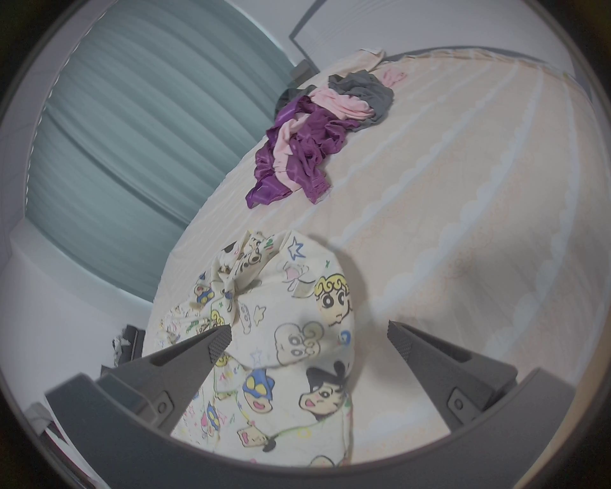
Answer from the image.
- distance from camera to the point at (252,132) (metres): 1.186
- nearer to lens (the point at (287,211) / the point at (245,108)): point at (287,211)
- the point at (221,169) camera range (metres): 1.277
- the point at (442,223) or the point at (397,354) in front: point at (397,354)
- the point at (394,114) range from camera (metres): 0.222
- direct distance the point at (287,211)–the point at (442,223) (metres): 0.210
